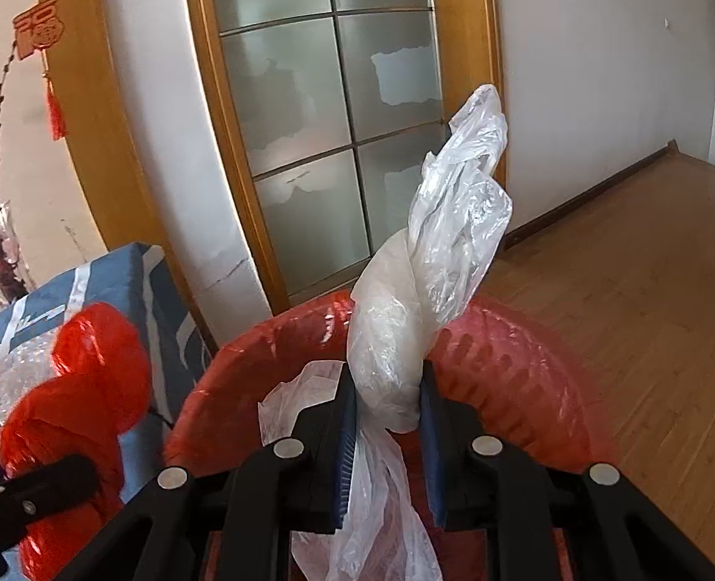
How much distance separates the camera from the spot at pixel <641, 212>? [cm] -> Its depth is about 173 centimetres.
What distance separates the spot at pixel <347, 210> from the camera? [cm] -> Its depth is about 149 centimetres.
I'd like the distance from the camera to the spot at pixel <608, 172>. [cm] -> Roughly 191 centimetres.
